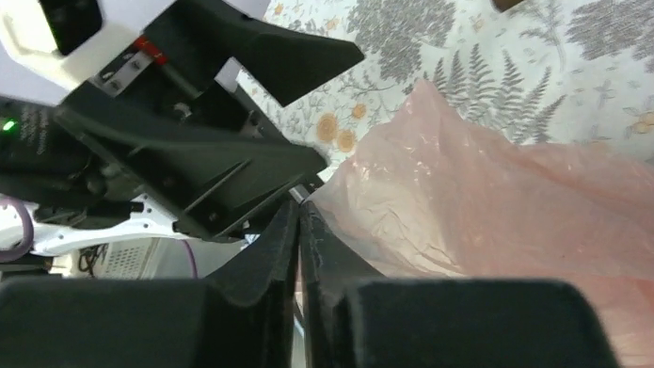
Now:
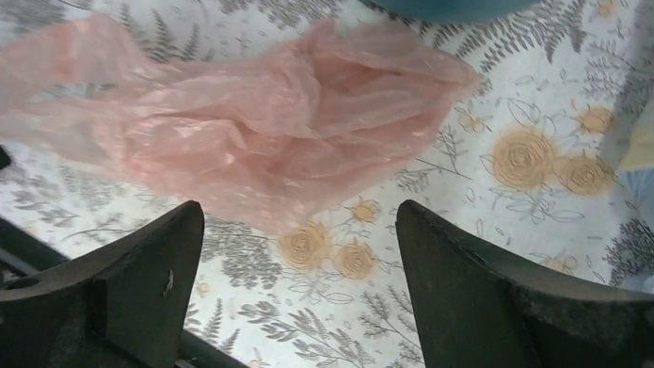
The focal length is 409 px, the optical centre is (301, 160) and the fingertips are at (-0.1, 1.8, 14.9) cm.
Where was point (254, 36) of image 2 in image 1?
[621, 86]
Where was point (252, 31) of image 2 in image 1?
[620, 81]
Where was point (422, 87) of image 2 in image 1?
out of view
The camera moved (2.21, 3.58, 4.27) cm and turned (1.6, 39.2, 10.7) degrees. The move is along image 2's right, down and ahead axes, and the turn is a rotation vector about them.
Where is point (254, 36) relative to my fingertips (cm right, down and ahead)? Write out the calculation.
In image 1: (621, 86)
Lens distortion: small
Corrected for the turn = (621, 86) rotated by (-1.6, -39.2, -10.7) degrees = (280, 89)
Disparity in y = 89 - 36 = 53 px
Pixels from centre = 89 - 160 = -71 px
Depth = (focal length * move down - pixels from centre * move ahead) / disparity = (409 * 3.58 - (-71) * 4.27) / 53 = (1464.22 - (-303.17)) / 53 = 1767.39 / 53 = 33.3 cm
Right of the camera = (x - centre x) * depth / focal length = (254 - 301) * 33.3 / 409 = -3.8 cm
Down from the camera = (y - centre y) * depth / focal length = (36 - 160) * 33.3 / 409 = -10.1 cm
Offset = (right, down, depth) - fingertips = (-3.8, -10.1, 33.3) - (-0.1, 1.8, 14.9) = (-3.7, -11.9, 18.4) cm
Between the fingers? no
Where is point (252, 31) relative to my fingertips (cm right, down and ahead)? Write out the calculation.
In image 1: (620, 81)
Lens distortion: small
Corrected for the turn = (620, 81) rotated by (-1.6, -39.2, -10.7) degrees = (279, 86)
Disparity in y = 86 - 31 = 55 px
Pixels from centre = 86 - 160 = -74 px
Depth = (focal length * move down - pixels from centre * move ahead) / disparity = (409 * 3.58 - (-74) * 4.27) / 55 = (1464.22 - (-315.98)) / 55 = 1780.2 / 55 = 32.4 cm
Right of the camera = (x - centre x) * depth / focal length = (252 - 301) * 32.4 / 409 = -3.9 cm
Down from the camera = (y - centre y) * depth / focal length = (31 - 160) * 32.4 / 409 = -10.2 cm
Offset = (right, down, depth) - fingertips = (-3.9, -10.2, 32.4) - (-0.1, 1.8, 14.9) = (-3.8, -12.0, 17.5) cm
Between the fingers? no
